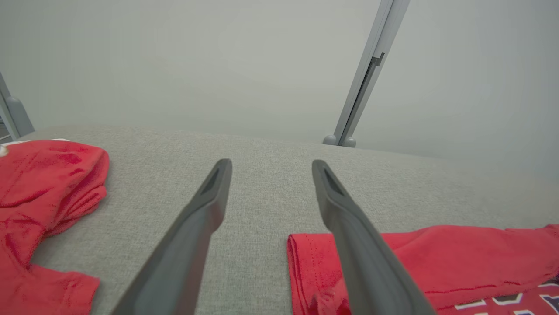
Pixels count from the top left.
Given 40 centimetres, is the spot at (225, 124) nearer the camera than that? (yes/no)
No
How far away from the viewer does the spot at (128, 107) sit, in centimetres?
~61.9 centimetres
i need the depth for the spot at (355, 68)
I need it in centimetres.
~58.3 centimetres
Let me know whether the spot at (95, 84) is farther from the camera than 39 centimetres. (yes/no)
Yes
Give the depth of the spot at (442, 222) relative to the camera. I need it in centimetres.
~25.3 centimetres
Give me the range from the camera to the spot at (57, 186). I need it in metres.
~0.172 metres
